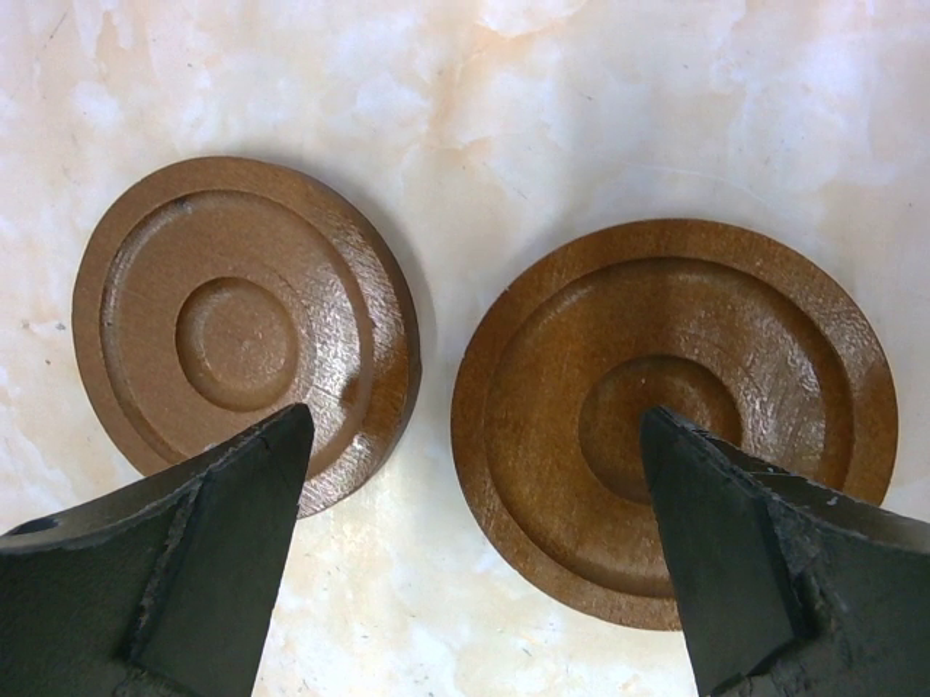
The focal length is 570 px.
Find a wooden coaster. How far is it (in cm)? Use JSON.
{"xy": [699, 318], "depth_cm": 14.1}
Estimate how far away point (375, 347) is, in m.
0.159
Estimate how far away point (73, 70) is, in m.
0.172
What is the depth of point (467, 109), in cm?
15.0
